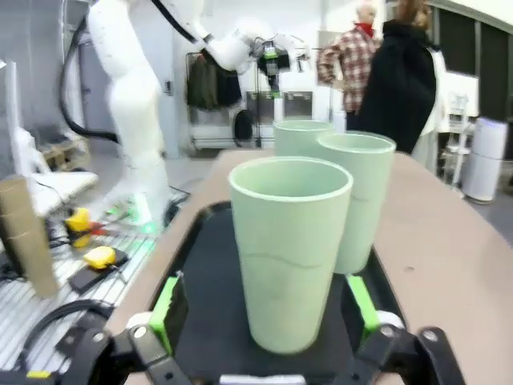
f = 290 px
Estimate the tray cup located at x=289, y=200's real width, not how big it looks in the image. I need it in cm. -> 7.1
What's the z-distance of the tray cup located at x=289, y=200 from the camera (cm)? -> 16.5
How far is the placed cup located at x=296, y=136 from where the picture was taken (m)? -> 0.371
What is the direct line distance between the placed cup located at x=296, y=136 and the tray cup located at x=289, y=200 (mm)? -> 225
